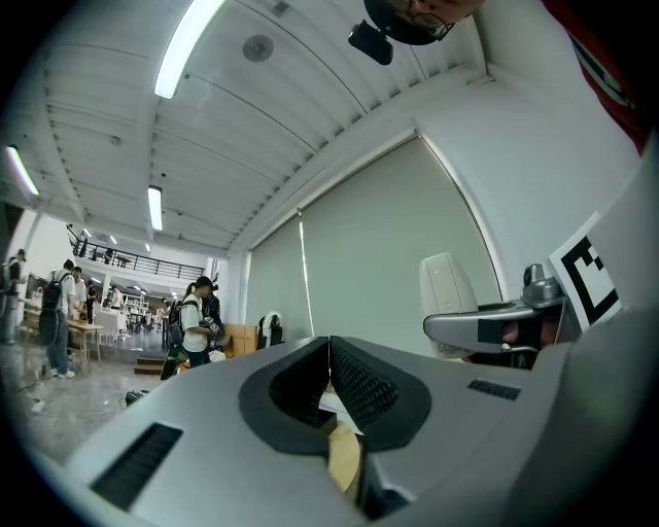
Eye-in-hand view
How far does the point at <267, 191> lie from the point of view of this shot? [meters] A rough figure will do. Format: JSON
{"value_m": 2.4}
Check which of the point at <428, 242> and the point at <322, 334> is farther from the camera. Format: JSON
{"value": "point at <322, 334>"}
Could you estimate how far the point at <324, 220> is from the camera? [meters] A rough figure will do. Format: JSON
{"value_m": 2.0}
Tell me the distance from the camera to the point at <303, 183>. [meters] A rough figure will do. Format: JSON
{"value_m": 2.1}
depth check: the point at <209, 268> beyond the point at <257, 217>? Format: JSON
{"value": true}
What is the true 3D distance from the point at <257, 217> to the point at <324, 220>? [meters] A rough figure will do. Format: JSON
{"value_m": 1.6}
